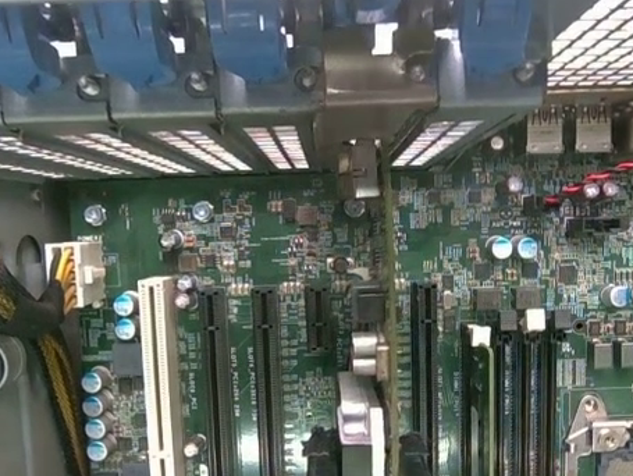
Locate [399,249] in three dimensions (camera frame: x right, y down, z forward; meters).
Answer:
(0.033, 0.005, 0.213)

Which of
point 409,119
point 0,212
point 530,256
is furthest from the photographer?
point 530,256

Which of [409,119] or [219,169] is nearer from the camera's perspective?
[409,119]

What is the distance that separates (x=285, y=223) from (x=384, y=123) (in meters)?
0.101

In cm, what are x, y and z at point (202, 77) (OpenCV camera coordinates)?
(-2.1, -3.0, 10.5)

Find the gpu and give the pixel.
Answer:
(365, 450)

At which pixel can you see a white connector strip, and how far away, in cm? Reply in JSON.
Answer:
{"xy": [159, 382], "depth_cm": 20.6}

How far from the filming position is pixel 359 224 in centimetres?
21.4

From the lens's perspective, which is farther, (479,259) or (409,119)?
(479,259)

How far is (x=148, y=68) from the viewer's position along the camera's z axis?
0.097m

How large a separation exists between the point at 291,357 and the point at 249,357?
0.016 meters

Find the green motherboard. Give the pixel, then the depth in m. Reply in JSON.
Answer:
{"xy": [273, 255], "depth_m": 0.214}

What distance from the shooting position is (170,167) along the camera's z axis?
188mm

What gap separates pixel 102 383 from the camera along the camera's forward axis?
0.212 m

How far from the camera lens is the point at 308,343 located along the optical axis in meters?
0.210

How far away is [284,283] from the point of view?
21.4 cm

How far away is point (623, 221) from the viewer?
0.684 ft

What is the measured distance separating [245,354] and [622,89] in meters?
0.162

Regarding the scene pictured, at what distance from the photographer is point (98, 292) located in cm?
20.7

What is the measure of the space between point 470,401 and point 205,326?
10.8 cm
